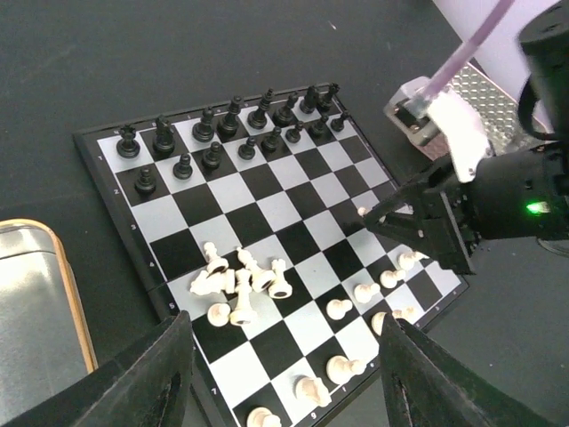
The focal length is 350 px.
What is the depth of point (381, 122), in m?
0.447
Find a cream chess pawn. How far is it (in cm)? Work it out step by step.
Position in the image: (279, 291)
Opposite edges: (280, 259), (280, 298)
Size in pixels = 298 - 259 = 39 px
Physical size ≈ 3.0 cm
Distance = focal length × physical size / size in pixels = 350 × 3.0 / 39 = 26.9 cm
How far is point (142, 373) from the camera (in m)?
0.065
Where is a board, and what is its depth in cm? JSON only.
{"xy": [285, 204], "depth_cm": 31.3}
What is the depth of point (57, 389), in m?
0.207
